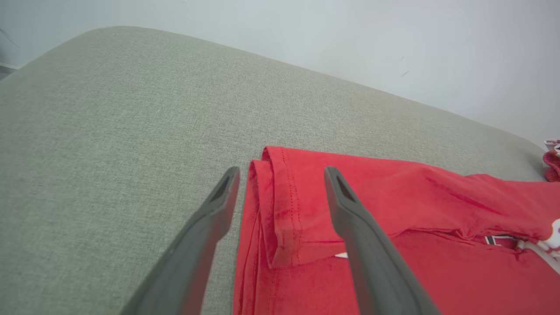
### What's the distance from my viewpoint to the garment seen at (x=393, y=227), in m? Digits only.
0.146

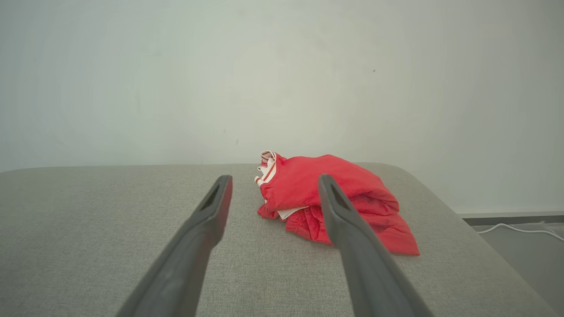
### What's the distance from my viewpoint to the spot at pixel (x=72, y=83), in m? Digits only.
0.568

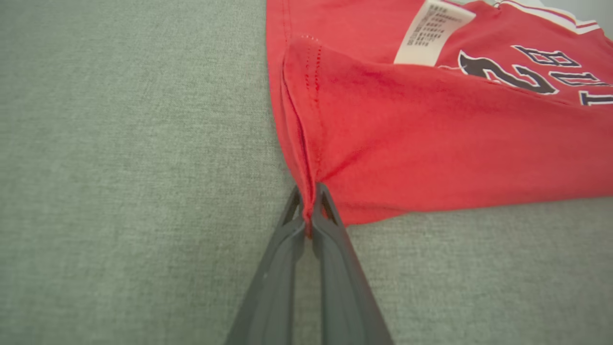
### What's the distance from my viewpoint to the spot at pixel (x=479, y=243), in m? Digits only.
0.101

